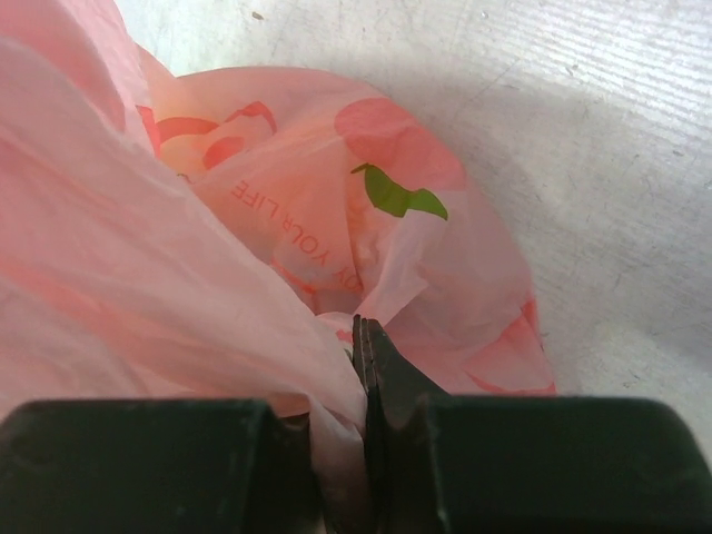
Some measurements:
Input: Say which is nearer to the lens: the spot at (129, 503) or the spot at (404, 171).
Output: The spot at (129, 503)
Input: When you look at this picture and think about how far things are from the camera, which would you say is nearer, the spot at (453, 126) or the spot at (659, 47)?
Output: The spot at (659, 47)
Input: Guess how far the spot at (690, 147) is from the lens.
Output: 5.8 inches
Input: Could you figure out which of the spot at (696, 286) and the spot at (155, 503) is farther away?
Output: The spot at (696, 286)
